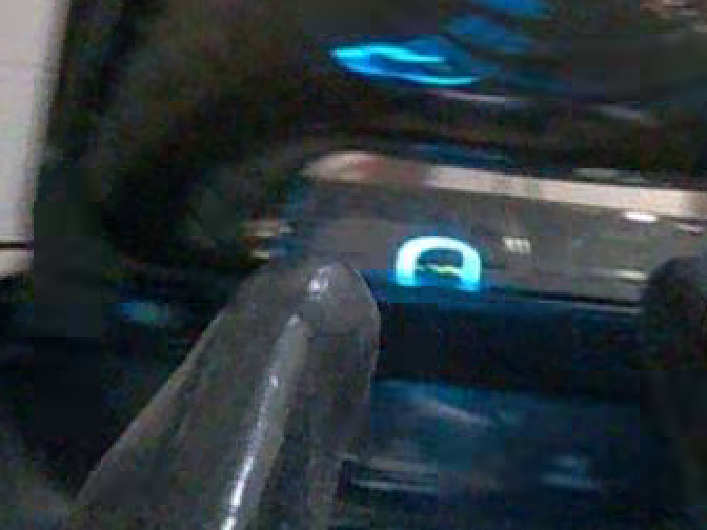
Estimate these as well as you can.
depth to the surface at x=663, y=360 (inches) = 3.7
camera distance difference the surface at x=165, y=22 vs the surface at x=257, y=278 (inches) = 13.9
depth of the surface at x=676, y=352 (inches) = 3.6
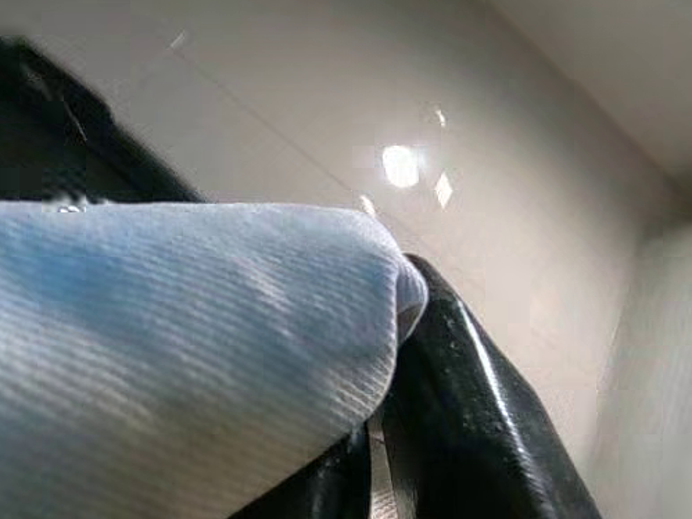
depth to the surface at x=346, y=286 (inches) = 2.5
depth of the surface at x=100, y=293 (inches) = 2.2
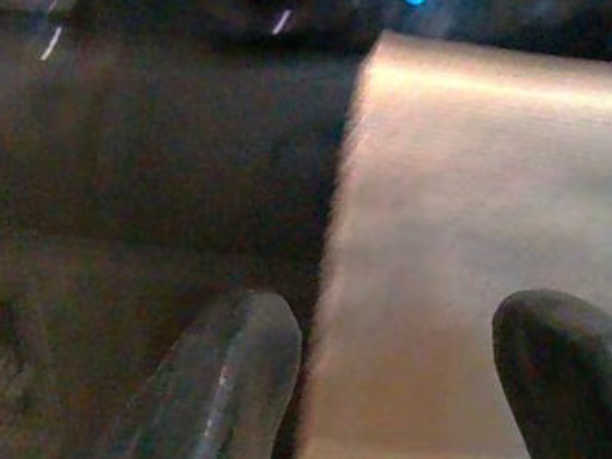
depth to the surface at x=326, y=441 (inches) = 7.5
depth of the surface at x=278, y=348 (inches) = 3.5
